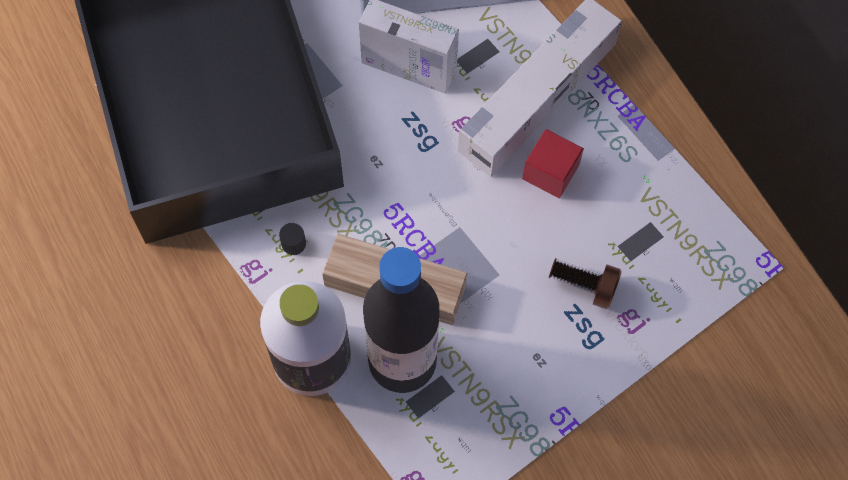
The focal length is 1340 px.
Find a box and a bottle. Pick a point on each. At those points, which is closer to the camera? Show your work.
Box: pixel (408, 45), depth ≈ 121.7 cm
Bottle: pixel (306, 337), depth ≈ 105.5 cm
Compare the depths: 105.5 < 121.7
Closer to the camera: bottle
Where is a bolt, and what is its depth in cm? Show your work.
Pixel: (590, 280)
Edges: (551, 268), (615, 289)
Apparent size = √((615 − 551)² + (289 − 268)²) = 67 px
Real size ≈ 5.9 cm
Depth = focal length × real size / apparent size = 1340 × 5.9 / 67 = 118.0 cm
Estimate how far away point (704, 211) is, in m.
1.23
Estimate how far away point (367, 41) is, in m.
1.24
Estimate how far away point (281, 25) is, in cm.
129.7
